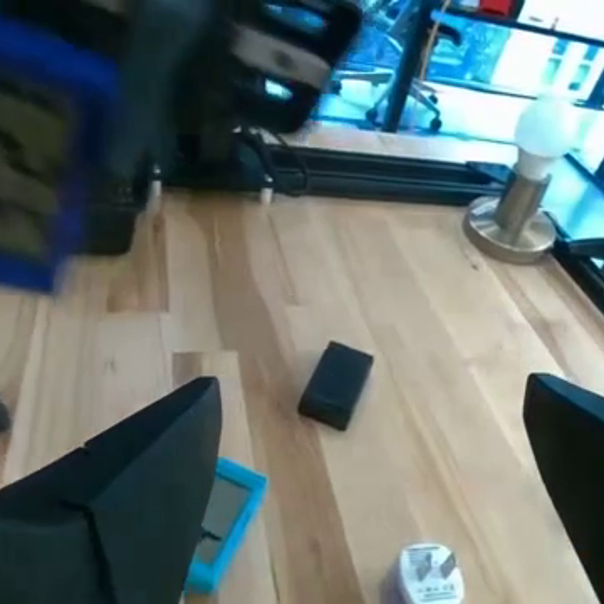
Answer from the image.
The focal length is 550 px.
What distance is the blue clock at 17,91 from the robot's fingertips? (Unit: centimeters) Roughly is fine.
The separation between the fingertips and the blue clock at 17,91 measures 10 cm.

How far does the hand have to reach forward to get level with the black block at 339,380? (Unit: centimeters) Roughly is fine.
Along where the gripper points, the separation between its tips and the black block at 339,380 is 23 cm.

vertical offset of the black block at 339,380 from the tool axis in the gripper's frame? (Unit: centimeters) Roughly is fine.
The TCP, moving up or down in the end effector's frame to center on the black block at 339,380, needs to go 12 cm down.

